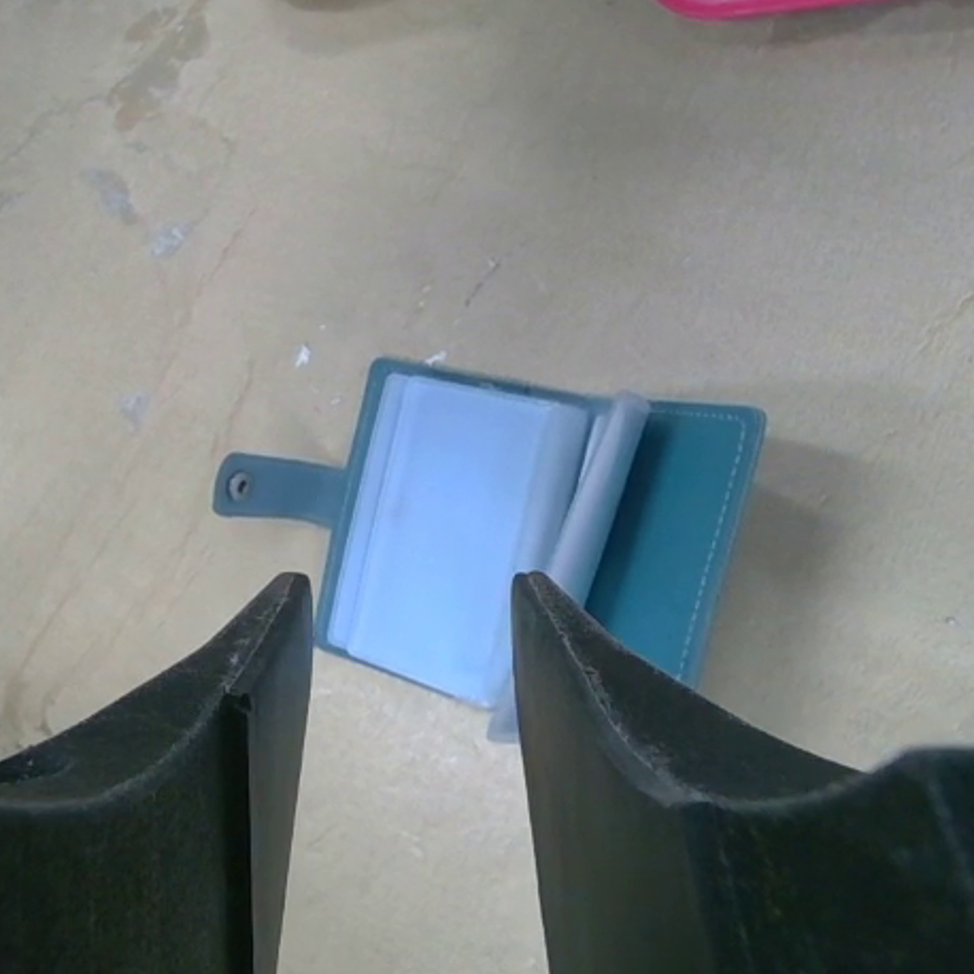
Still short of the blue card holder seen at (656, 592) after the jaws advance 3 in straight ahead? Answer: no
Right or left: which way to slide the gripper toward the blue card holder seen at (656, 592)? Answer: right
